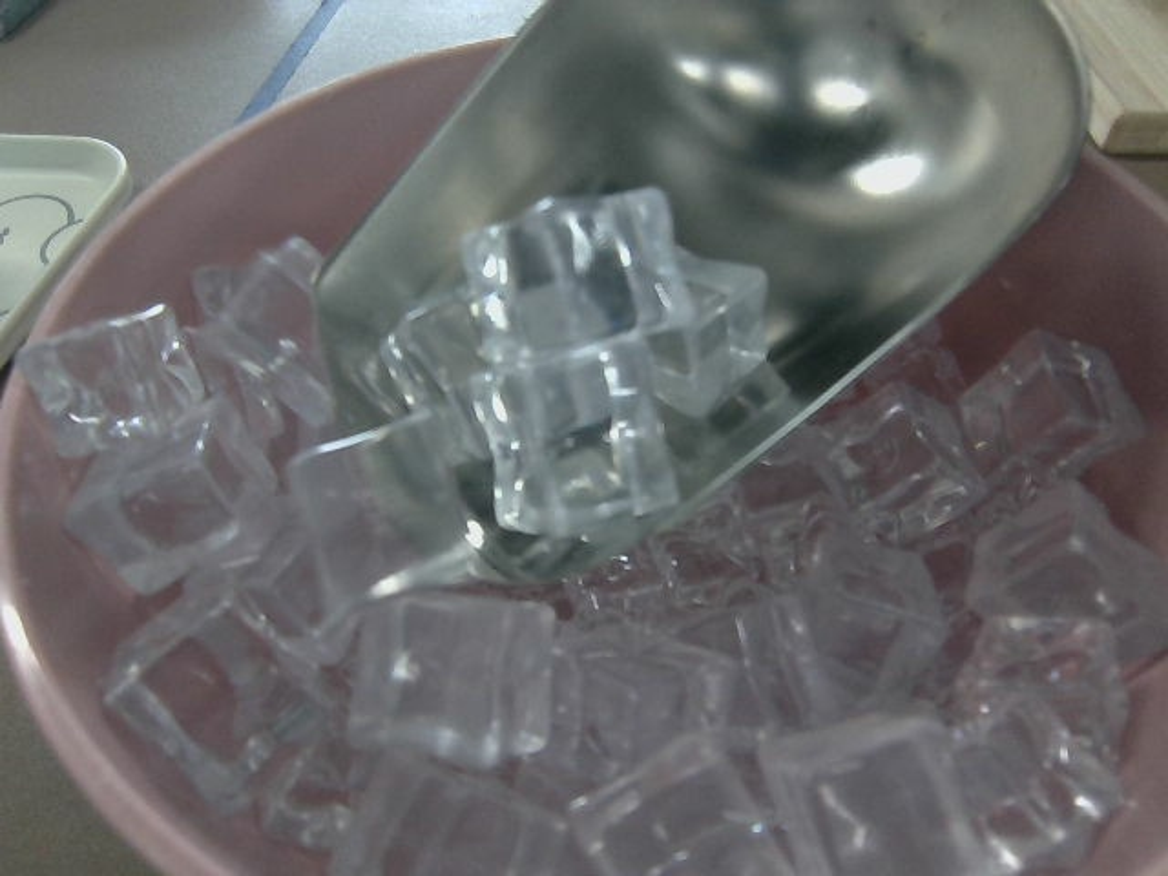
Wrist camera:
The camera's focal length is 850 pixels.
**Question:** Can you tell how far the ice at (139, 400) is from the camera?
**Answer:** about 0.148 meters

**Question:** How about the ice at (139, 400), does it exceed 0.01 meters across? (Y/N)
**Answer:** Y

